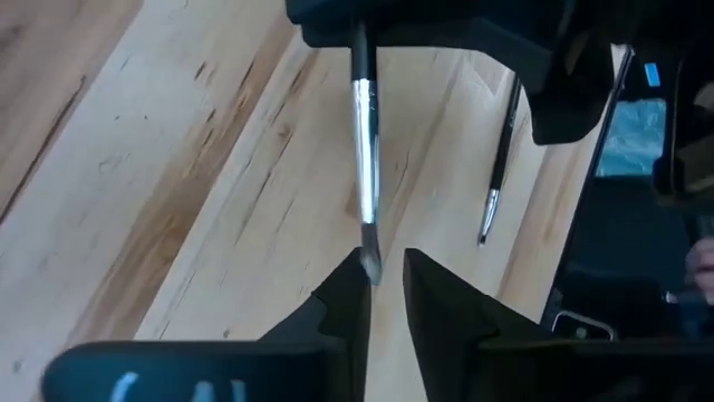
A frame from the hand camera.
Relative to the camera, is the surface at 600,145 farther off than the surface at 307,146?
yes
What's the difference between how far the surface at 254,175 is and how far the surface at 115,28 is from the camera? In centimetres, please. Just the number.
3.3
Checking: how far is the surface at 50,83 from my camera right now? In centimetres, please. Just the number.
9.6
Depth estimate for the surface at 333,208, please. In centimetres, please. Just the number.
16.2
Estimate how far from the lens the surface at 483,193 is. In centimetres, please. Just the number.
23.9
